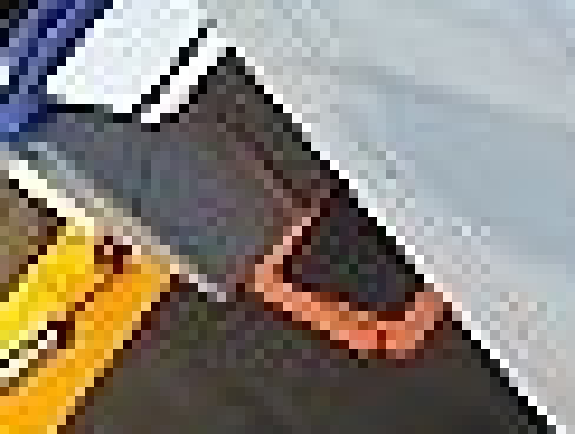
| pixel (136, 297) depth value (cm) | 194 |
| sensor-to-pixel (447, 325) distance (cm) | 140 |
| distance camera to pixel (183, 372) (cm) | 173 |
| depth at pixel (325, 391) (cm) | 149 |
